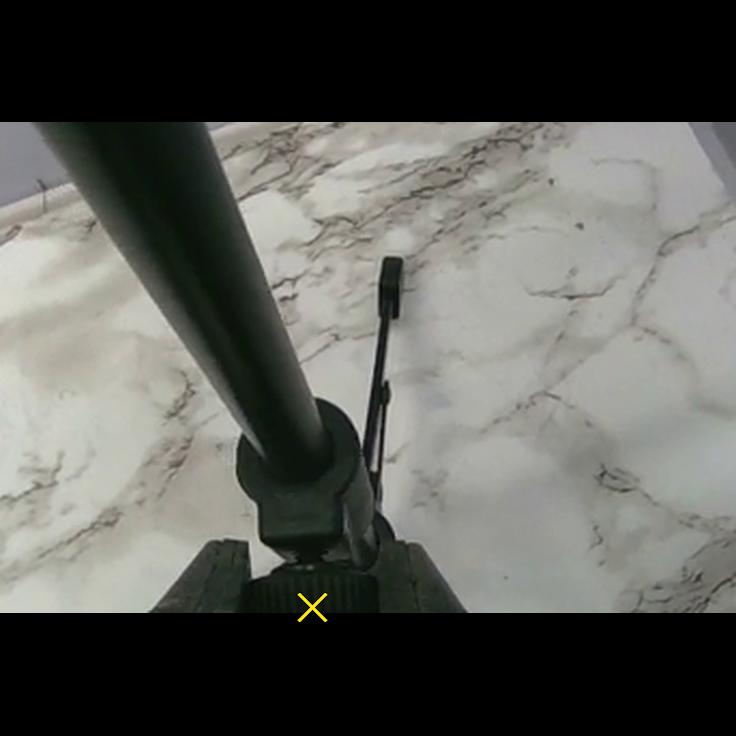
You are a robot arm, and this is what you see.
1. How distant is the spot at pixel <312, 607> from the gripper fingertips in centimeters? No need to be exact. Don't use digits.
two centimetres
